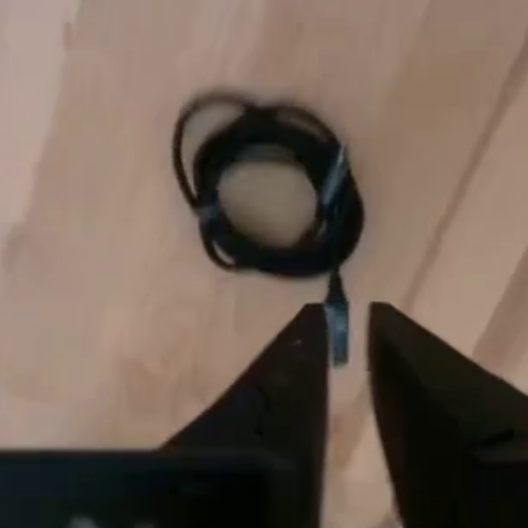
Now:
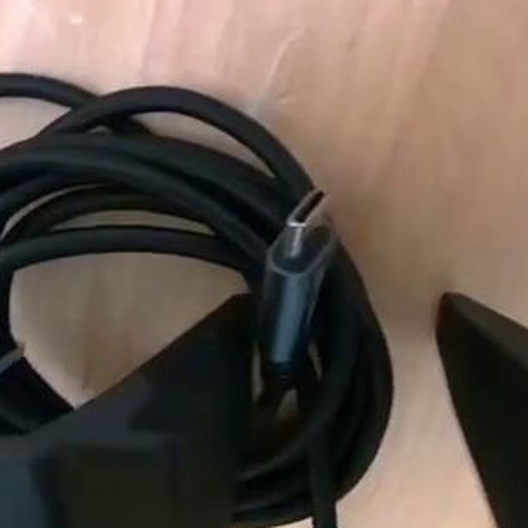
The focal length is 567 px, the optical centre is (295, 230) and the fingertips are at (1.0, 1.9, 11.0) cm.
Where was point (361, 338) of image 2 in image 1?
[354, 201]
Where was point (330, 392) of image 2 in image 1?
[345, 218]
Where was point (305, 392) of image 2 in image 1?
[329, 220]
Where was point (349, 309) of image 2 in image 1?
[350, 189]
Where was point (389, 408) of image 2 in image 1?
[362, 228]
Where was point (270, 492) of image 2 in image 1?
[319, 260]
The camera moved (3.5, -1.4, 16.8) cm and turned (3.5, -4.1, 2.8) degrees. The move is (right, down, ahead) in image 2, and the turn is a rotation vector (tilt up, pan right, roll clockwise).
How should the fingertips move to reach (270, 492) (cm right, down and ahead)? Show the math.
Same point in image 1: (319, 260)
Lens distortion: small
Corrected for the turn = (319, 260) rotated by (-3.5, 4.1, -2.8) degrees = (362, 293)
Shift in y = 293 - 492 = -199 px
Pixels from centre = 293 - 230 = 63 px
Depth = (focal length × move down - pixels from centre × move ahead) / shift = (567 × (-1.4) - 63 × 16.8) / (-199) = (-793.8 - 1058.4) / (-199) = -1852.2 / (-199) = 9.3 cm
Right of the camera = (x - centre x) × depth / focal length = (270 - 295) × 9.3 / 567 = -0.4 cm
Down from the camera = (y - centre y) × depth / focal length = (492 - 230) × 9.3 / 567 = 4.3 cm
From the fingertips = (right, down, depth) - fingertips = (-0.4, 4.3, 9.3) - (1.0, 1.9, 11.0) = (-1.4, 2.4, -1.7) cm
Would closing now pinch that exact spot? maybe
